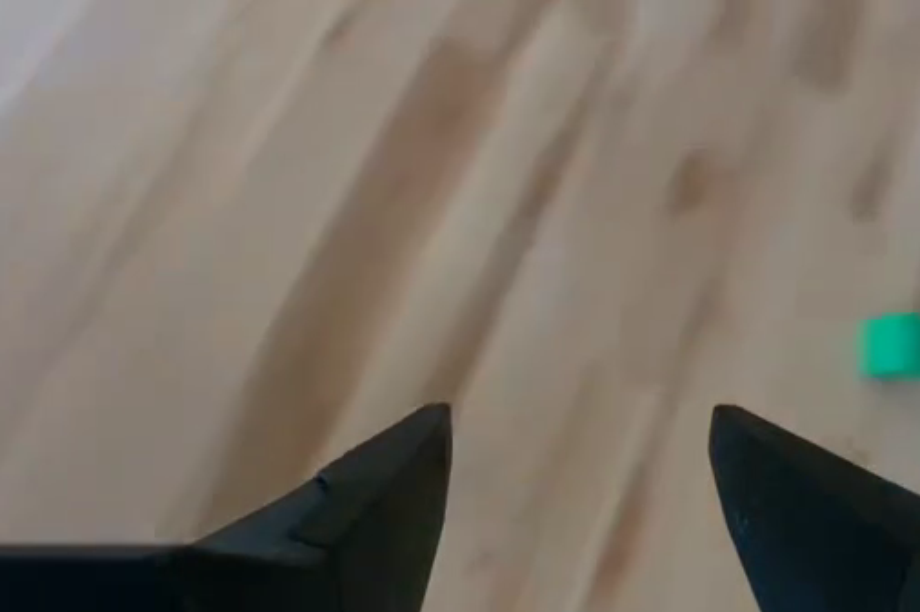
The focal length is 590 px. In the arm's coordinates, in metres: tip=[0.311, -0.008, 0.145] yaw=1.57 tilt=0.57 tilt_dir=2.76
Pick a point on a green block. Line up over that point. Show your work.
Green block: at (906, 338)
Where the gripper would land: (477, 438)
Error right in the picture ≈ 0.220 m
Error up in the picture ≈ 0.049 m
Picture right, in the arm's axes = (cos(yaw), sin(yaw)) = (cos(1.57), sin(1.57)) = (0.001, 1.000)
Picture up, in the arm's axes = (-sin(yaw), cos(yaw)) = (-1.000, 0.001)
Move = error right * picture right + error up * picture up = 0.220 * (0.001, 1.000) + 0.049 * (-1.000, 0.001) = (-0.049, 0.220) m
New position = tip + move = (0.311, -0.008) + (-0.049, 0.220) = (0.262, 0.212) m
Length of the move = sqrt((-0.049)^2 + 0.220^2) = 0.225 m
Lined up to begin with (within 0.02 m)? 0.225 >= 0.02, so no
